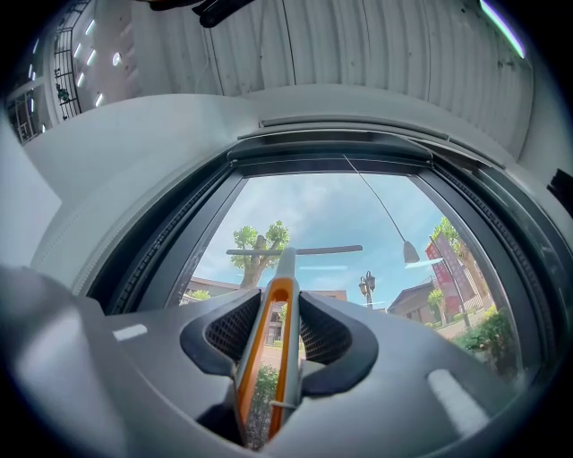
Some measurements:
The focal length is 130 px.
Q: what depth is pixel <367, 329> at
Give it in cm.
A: 4.2 cm
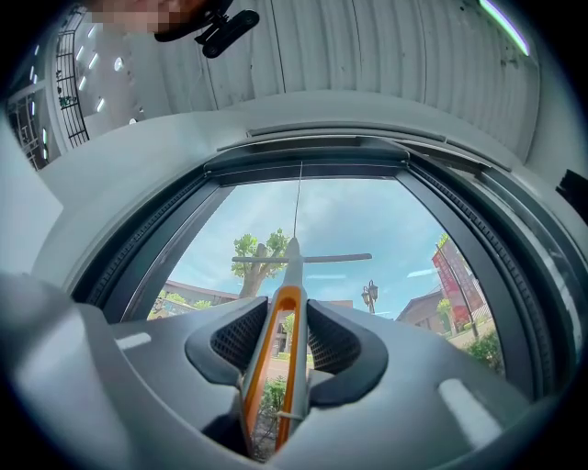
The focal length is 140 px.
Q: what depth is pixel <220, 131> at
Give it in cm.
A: 64.4 cm
